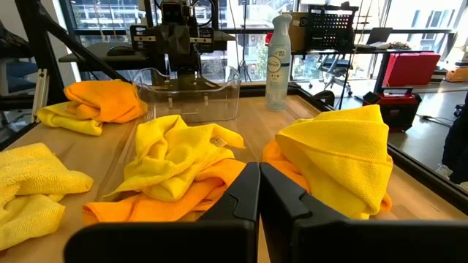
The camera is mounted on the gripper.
the yellow towel at pixel (179,149) or the orange towel at pixel (106,102) farther away: the orange towel
the orange towel at pixel (106,102) distance from the yellow towel at pixel (179,149): 31 centimeters
length (the orange towel at pixel (106,102)): 16 centimeters
